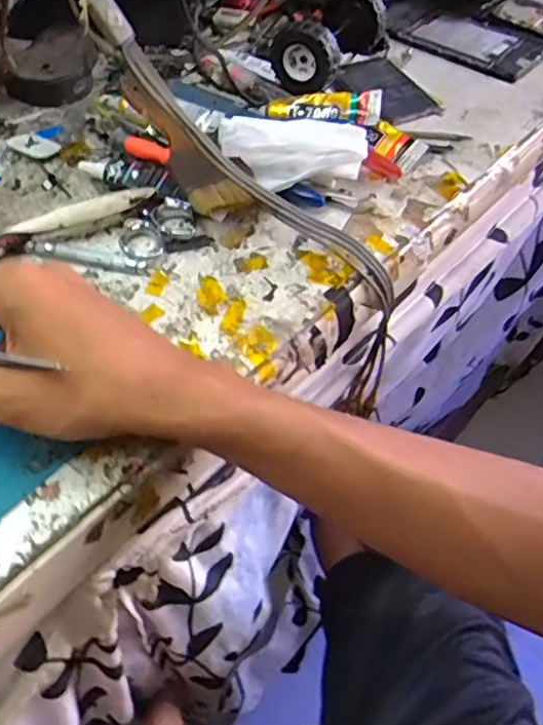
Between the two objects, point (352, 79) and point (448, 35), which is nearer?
point (352, 79)

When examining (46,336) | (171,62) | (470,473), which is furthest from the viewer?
(171,62)

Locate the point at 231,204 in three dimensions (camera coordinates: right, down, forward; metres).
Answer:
(-0.024, -0.096, 0.371)

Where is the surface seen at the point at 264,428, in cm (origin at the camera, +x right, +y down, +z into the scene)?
(-0.3, 2.8, 27.1)

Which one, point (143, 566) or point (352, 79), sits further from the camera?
point (352, 79)

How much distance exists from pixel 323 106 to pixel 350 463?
282 millimetres

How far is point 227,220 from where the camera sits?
38.8 cm

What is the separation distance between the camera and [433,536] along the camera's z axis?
0.936ft

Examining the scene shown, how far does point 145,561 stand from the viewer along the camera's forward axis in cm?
34.4

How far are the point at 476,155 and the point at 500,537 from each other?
0.28 metres

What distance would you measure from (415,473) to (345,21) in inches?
15.57

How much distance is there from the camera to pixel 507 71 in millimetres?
507

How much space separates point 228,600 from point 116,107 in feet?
1.26

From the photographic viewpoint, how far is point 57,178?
0.42 meters

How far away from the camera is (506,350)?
1.14 meters

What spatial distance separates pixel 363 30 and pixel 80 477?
0.43m

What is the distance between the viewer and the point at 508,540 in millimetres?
281

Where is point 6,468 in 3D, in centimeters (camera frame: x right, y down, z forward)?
(-12.1, 4.8, 28.5)

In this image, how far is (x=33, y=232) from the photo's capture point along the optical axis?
366 millimetres

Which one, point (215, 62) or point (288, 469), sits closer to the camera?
point (288, 469)

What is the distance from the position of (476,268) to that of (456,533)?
286 mm

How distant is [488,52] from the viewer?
0.52m

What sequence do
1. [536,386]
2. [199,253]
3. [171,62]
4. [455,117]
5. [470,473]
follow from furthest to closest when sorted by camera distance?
[536,386], [171,62], [455,117], [199,253], [470,473]
